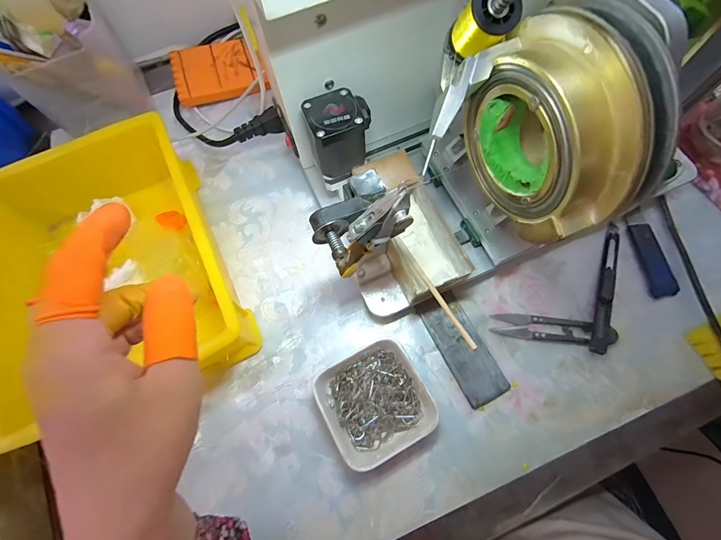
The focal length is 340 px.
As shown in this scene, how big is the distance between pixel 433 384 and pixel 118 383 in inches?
9.19

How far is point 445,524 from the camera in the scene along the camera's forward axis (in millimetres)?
261

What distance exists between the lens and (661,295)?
1.027 feet

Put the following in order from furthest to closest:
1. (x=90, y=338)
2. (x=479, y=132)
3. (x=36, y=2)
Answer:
(x=36, y=2) → (x=479, y=132) → (x=90, y=338)

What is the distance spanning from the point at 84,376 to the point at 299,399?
0.19 meters

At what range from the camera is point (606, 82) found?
156mm

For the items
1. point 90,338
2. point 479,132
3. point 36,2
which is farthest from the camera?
point 36,2

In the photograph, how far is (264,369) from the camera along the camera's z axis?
0.30 metres

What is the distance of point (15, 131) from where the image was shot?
38.2 centimetres

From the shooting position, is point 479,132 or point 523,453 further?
point 523,453

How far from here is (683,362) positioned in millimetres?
293

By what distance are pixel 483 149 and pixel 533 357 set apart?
0.604 ft

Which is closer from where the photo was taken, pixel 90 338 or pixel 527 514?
pixel 90 338

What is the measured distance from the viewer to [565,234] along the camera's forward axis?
19.3 centimetres

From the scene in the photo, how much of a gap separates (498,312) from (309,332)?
0.17 m

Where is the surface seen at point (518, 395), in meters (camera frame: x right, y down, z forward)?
(0.133, 0.106, 0.292)

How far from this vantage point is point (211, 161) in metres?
0.39

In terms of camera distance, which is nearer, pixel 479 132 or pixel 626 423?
pixel 479 132

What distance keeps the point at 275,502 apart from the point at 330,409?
0.08 m

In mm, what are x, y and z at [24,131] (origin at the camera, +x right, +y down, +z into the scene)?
(-390, -161, 394)

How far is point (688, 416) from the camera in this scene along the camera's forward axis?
0.28 meters

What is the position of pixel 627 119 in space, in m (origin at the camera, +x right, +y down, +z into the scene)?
(0.119, -0.067, 0.156)

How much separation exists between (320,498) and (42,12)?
433 mm
